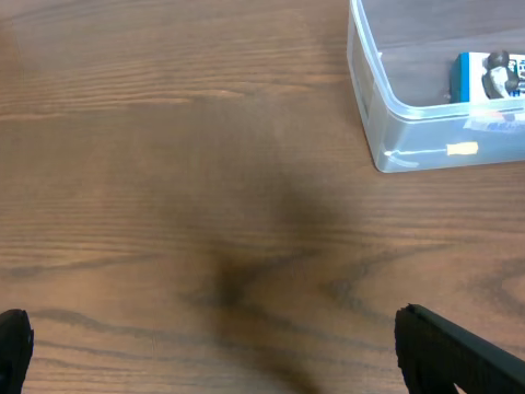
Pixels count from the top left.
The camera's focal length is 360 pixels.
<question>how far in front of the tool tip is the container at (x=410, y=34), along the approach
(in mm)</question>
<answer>~350 mm</answer>
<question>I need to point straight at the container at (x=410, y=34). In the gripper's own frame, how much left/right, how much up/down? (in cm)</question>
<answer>right by 20.1 cm, up by 6.2 cm</answer>
